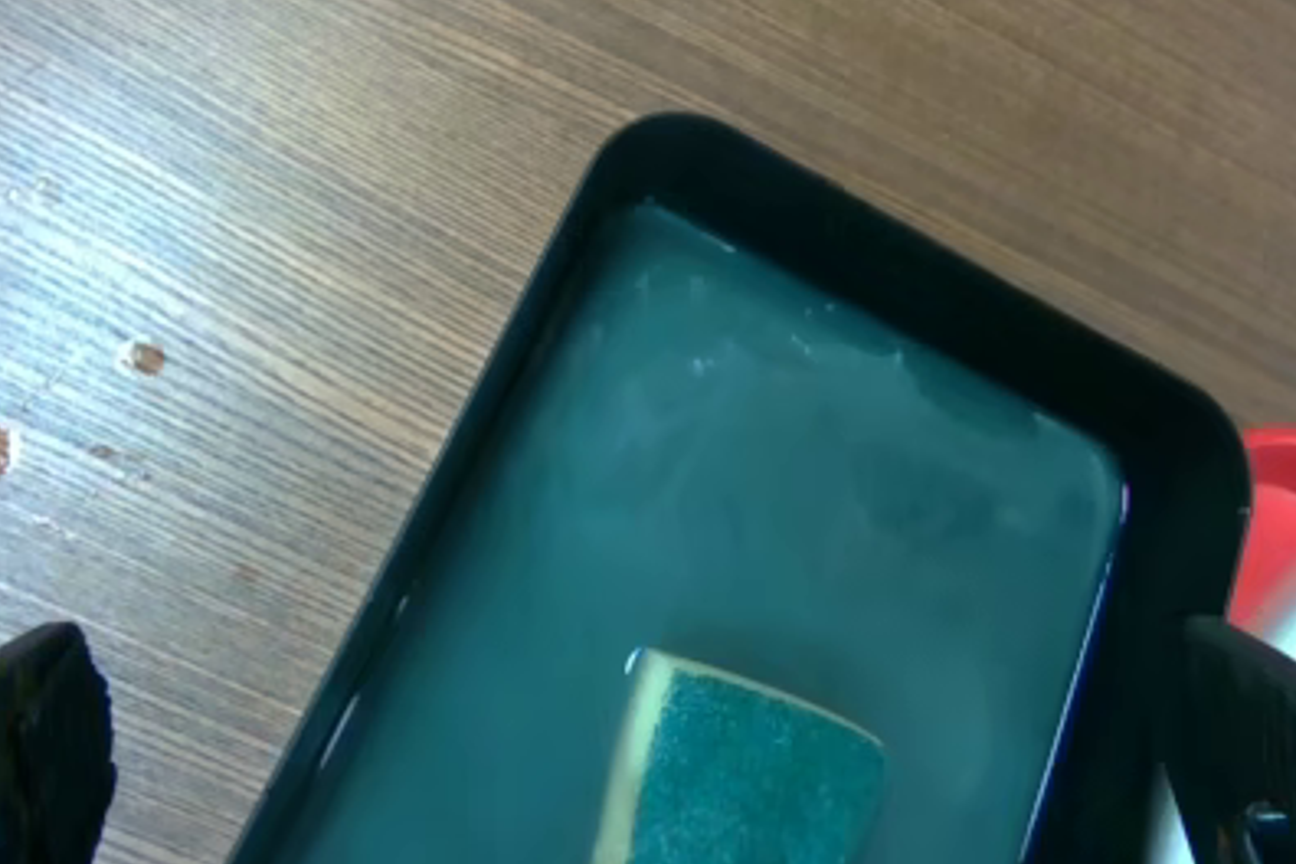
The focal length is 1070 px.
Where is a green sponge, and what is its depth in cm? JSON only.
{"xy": [747, 774], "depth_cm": 23.0}
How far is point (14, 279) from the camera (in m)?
0.25
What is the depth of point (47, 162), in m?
0.26
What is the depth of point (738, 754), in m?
0.23
